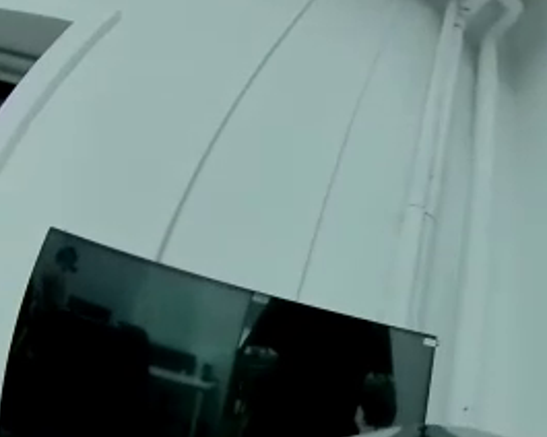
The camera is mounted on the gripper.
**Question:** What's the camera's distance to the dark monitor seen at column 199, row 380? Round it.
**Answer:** About 16 inches.

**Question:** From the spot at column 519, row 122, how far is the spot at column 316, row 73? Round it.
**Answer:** Estimated: 36 inches.

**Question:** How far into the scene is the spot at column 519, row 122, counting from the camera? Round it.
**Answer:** Roughly 43 inches from the viewpoint.

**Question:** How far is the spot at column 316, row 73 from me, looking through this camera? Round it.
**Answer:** About 38 inches from the camera.

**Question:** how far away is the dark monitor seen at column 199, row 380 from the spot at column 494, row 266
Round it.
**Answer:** Approximately 34 inches.

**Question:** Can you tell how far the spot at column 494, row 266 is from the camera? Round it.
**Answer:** Looks like 31 inches.

